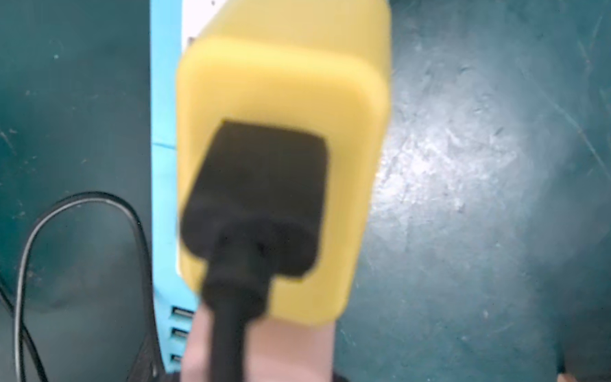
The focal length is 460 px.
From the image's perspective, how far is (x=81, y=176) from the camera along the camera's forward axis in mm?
163

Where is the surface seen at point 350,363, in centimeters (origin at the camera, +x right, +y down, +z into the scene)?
(1.6, 6.5, 20.3)

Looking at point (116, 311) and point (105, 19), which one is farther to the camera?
point (116, 311)

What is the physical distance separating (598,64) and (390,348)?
0.118 meters

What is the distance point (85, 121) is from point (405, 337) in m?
0.143

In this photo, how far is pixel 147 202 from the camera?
167 millimetres

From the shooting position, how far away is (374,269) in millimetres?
177

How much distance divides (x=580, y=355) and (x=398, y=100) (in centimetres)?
11.6

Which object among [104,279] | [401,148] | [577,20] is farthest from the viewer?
[104,279]

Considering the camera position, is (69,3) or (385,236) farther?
(385,236)

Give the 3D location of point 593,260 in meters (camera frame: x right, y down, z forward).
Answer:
(0.090, 0.019, 0.167)

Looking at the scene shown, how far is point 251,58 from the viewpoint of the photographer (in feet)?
0.205

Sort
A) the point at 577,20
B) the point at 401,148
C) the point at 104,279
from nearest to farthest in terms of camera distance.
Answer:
1. the point at 577,20
2. the point at 401,148
3. the point at 104,279

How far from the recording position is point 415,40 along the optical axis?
5.21 inches

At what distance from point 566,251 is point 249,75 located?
140 mm

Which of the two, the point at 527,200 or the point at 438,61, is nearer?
the point at 438,61

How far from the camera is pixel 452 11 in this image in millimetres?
128

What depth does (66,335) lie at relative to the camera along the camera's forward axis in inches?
8.36

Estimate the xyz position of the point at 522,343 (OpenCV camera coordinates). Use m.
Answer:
(0.077, 0.051, 0.189)

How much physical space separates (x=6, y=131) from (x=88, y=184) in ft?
0.116

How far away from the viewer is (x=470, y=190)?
0.157 m

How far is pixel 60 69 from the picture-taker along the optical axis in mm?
142
